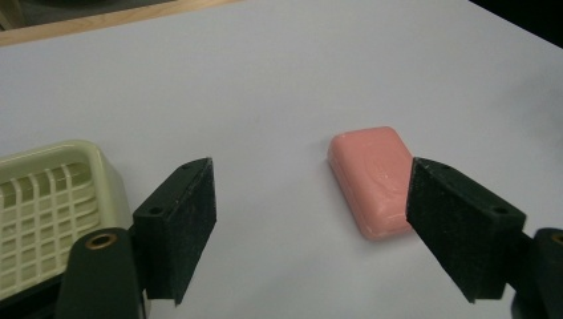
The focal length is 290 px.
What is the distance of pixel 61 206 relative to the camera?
16.9 cm

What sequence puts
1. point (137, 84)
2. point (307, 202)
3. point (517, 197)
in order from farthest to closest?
point (137, 84) → point (517, 197) → point (307, 202)

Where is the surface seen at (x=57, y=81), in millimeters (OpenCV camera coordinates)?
(-198, -69, 253)

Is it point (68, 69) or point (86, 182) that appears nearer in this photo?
point (86, 182)

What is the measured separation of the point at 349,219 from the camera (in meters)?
0.200

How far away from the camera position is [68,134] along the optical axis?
22.0 centimetres

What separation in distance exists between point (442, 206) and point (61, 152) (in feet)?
0.673

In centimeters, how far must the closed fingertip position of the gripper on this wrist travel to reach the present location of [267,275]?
8.8

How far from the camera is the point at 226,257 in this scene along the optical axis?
6.97 inches

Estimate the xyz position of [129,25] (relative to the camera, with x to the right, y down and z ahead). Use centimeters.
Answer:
(-16.7, -14.7, 31.4)

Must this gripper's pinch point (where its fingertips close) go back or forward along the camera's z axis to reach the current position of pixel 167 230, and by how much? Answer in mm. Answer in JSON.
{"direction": "back", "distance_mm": 47}

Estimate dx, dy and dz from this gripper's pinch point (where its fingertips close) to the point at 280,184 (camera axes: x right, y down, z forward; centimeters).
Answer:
(-1.0, 1.0, 9.9)

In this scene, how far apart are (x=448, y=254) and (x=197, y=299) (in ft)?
0.441

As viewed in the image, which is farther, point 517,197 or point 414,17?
point 414,17

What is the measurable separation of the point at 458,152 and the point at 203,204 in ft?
0.789

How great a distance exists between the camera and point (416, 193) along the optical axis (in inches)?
3.75

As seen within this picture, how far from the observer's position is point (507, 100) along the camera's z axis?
0.984ft

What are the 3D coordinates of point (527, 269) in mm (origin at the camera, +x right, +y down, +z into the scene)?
(54, 24, 63)

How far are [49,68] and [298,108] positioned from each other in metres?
0.231

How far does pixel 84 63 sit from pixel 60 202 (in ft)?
0.532

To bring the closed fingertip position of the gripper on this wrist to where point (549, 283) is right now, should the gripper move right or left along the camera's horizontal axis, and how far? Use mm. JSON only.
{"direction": "right", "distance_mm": 42}

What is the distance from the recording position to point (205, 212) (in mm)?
89

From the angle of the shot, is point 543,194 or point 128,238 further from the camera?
point 543,194

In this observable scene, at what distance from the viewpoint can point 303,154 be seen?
230 millimetres

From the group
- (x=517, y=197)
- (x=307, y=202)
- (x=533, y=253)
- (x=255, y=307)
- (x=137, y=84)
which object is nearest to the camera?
(x=533, y=253)

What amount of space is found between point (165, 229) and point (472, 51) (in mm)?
416

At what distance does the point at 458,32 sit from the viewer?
37.7 centimetres
